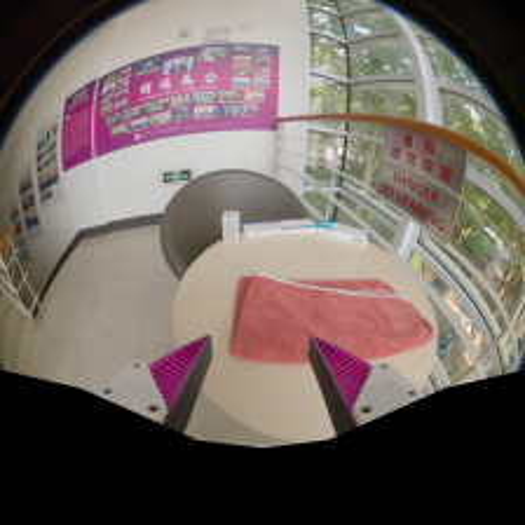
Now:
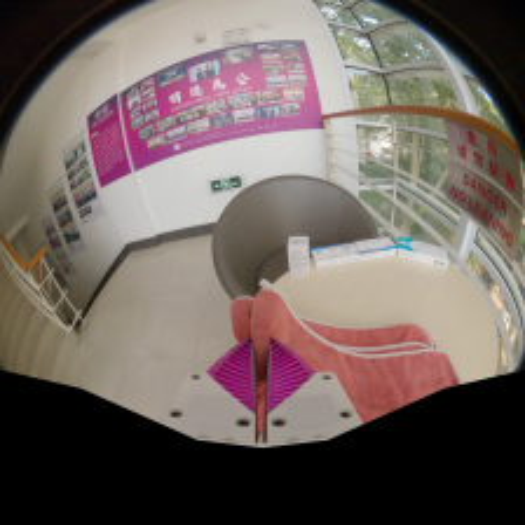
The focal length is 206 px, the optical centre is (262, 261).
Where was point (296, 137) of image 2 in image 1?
[249, 136]
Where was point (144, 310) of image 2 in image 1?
[93, 295]
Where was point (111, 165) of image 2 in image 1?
[76, 148]
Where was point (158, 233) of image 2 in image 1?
[109, 221]
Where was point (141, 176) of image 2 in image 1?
[101, 163]
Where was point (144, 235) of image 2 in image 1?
[95, 222]
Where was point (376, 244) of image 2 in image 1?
[298, 223]
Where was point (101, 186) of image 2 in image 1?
[64, 170]
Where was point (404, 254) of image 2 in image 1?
[323, 232]
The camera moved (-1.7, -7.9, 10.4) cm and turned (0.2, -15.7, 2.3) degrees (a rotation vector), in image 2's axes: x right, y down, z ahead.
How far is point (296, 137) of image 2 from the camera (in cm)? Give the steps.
In image 1: (249, 136)
Lens distortion: too large to triangulate
Depth ≈ 181.8 cm
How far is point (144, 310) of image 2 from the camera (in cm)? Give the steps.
In image 1: (93, 295)
Lens distortion: too large to triangulate
Depth ≈ 154.5 cm
